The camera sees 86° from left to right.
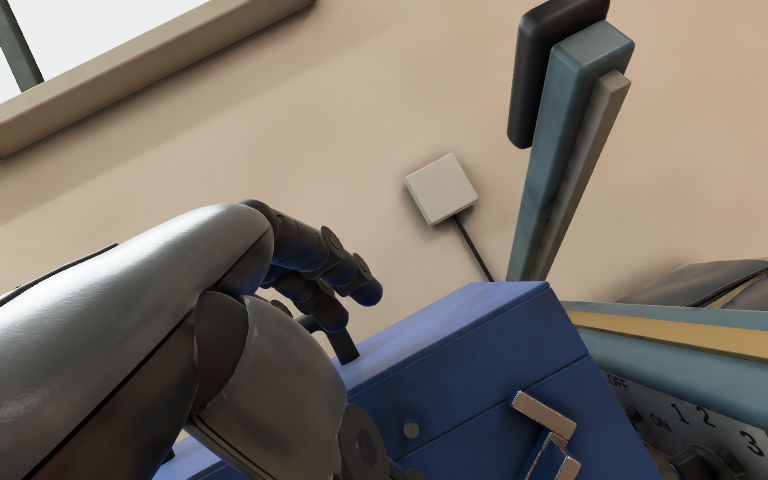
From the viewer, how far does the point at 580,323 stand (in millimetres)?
379

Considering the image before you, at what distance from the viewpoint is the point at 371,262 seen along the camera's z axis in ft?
2.160

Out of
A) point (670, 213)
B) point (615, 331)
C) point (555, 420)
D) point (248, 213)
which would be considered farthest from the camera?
point (670, 213)

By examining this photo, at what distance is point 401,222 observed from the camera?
66.6cm

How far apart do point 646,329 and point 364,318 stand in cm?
42.1

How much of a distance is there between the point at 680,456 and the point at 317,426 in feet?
0.667

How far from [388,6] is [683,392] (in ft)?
2.319

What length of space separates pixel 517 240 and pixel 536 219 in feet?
0.217

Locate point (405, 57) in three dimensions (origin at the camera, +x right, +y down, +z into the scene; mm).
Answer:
(36, -308, 700)

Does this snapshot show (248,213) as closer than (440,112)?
Yes

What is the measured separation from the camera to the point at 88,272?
0.236 feet

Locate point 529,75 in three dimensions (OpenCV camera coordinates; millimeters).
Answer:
(82, -92, 233)

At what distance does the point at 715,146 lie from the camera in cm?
67.7

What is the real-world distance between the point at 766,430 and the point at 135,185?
77.5 centimetres

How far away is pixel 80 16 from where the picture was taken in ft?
2.323

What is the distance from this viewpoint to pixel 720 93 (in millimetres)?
688

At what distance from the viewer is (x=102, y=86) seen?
0.649 meters

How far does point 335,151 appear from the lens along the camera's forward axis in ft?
2.235

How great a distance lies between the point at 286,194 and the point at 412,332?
477mm

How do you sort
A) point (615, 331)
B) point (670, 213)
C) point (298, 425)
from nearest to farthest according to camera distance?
1. point (298, 425)
2. point (615, 331)
3. point (670, 213)

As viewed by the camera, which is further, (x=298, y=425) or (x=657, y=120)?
(x=657, y=120)

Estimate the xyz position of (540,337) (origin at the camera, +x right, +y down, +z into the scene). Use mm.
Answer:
(66, 41, 176)

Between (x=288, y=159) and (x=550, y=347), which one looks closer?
(x=550, y=347)
